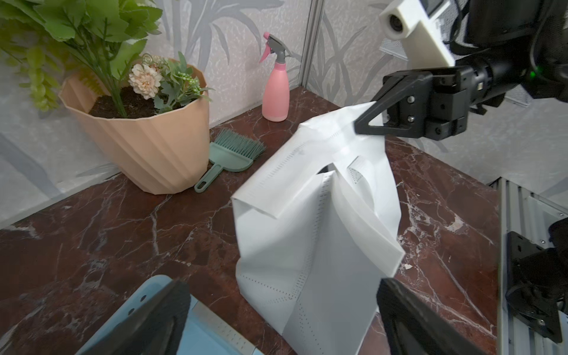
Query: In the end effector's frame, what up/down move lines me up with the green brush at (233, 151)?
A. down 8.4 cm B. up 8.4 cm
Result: A
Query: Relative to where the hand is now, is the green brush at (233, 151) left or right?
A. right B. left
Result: B
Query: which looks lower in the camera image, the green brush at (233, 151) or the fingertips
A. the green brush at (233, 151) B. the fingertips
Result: B
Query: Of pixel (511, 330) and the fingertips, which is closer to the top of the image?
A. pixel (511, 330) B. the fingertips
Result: B
